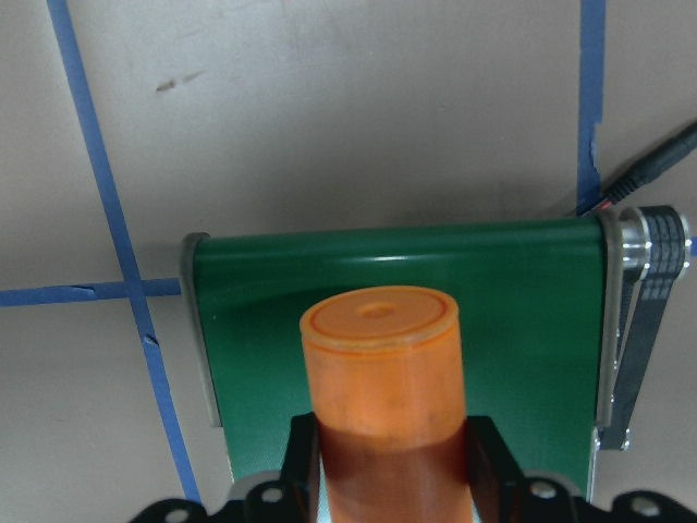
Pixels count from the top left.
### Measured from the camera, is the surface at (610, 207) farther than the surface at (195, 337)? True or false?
true

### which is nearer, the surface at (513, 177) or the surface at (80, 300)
the surface at (513, 177)

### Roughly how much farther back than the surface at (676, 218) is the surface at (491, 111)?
about 0.059 m

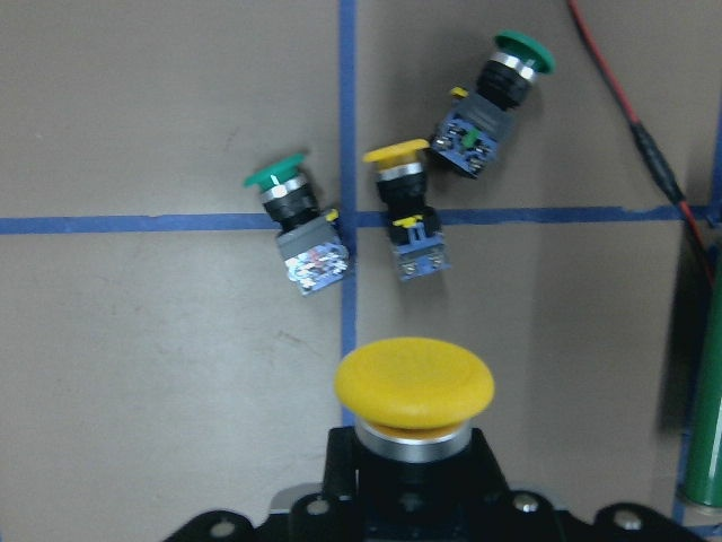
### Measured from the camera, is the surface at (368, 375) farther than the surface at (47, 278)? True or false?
false

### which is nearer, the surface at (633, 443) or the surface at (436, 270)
the surface at (436, 270)

